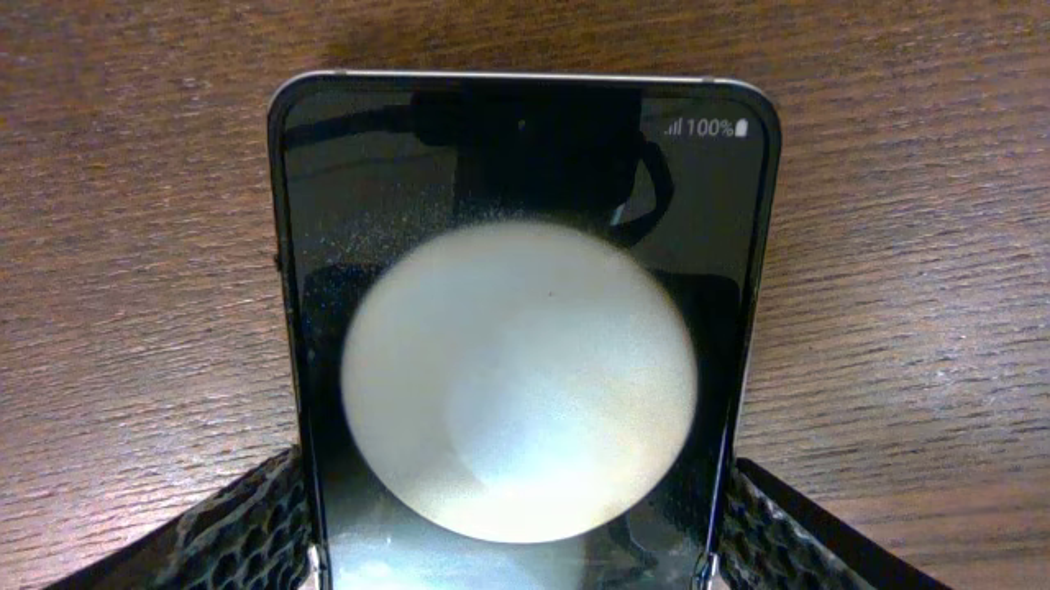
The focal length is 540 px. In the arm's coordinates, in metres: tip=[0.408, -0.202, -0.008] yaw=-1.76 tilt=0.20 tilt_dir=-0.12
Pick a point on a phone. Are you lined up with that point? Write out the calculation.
Phone: at (629, 158)
Going straight down, the gripper lands at: (520, 484)
Offset right in the image ≈ 0.016 m
Offset up in the image ≈ 0.056 m
Image right, in the arm's axes = (cos(yaw), sin(yaw)) = (cos(-1.76), sin(-1.76)) = (-0.188, -0.982)
Image up, in the arm's axes = (-sin(yaw), cos(yaw)) = (0.982, -0.188)
Move = offset right × image right + offset up × image up = 0.016 × (-0.188, -0.982) + 0.056 × (0.982, -0.188) = (0.052, -0.026) m
New position = tip + move = (0.408, -0.202) + (0.052, -0.026) = (0.460, -0.228) m
Length of the move = √(0.052² + (-0.026)²) = 0.058 m
Lined up (within 0.02 m)? 0.058 ≥ 0.02, so no
